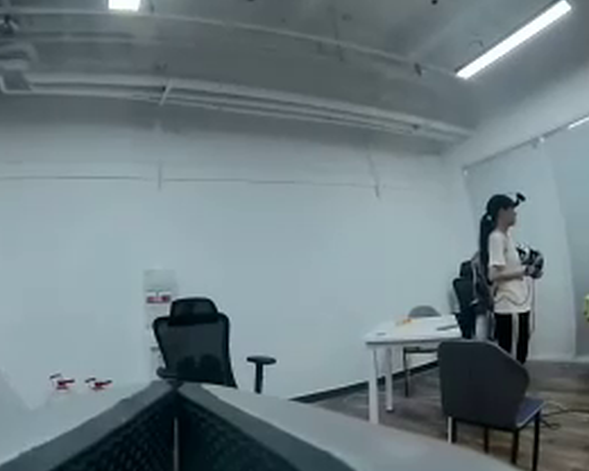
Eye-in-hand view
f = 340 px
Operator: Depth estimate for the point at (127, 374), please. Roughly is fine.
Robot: Depth: 254 centimetres.
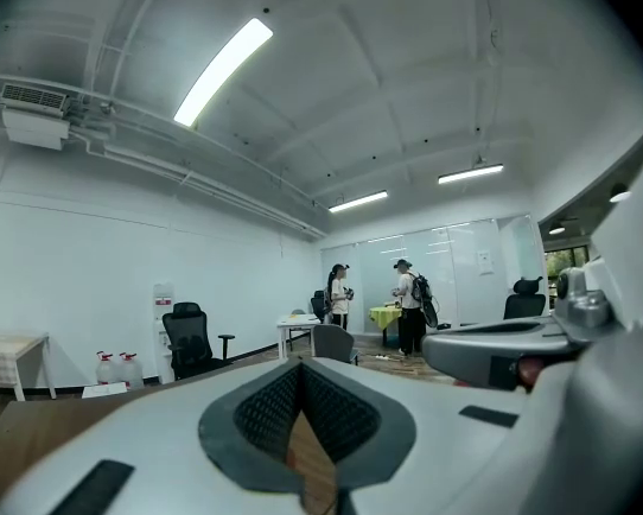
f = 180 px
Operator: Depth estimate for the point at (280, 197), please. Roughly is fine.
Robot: Depth: 431 centimetres.
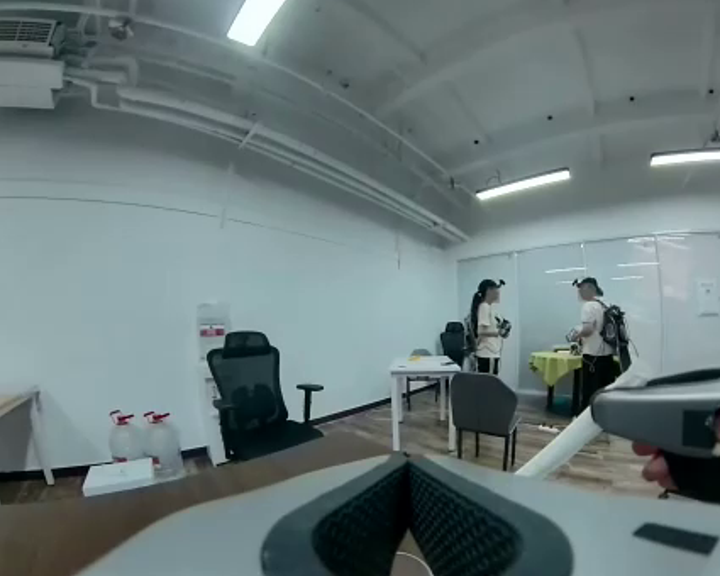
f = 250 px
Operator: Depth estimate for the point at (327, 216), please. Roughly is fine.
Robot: Depth: 334 centimetres.
